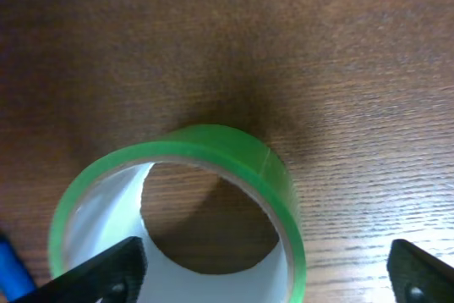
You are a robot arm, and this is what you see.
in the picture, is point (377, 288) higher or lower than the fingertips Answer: Lower
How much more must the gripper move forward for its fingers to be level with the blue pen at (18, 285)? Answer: ~3.2 centimeters
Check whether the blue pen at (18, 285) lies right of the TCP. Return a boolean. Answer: False
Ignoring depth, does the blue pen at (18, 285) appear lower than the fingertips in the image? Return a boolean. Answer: True
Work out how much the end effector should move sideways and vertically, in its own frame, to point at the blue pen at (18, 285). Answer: Left 13.7 centimeters, then down 5.8 centimeters
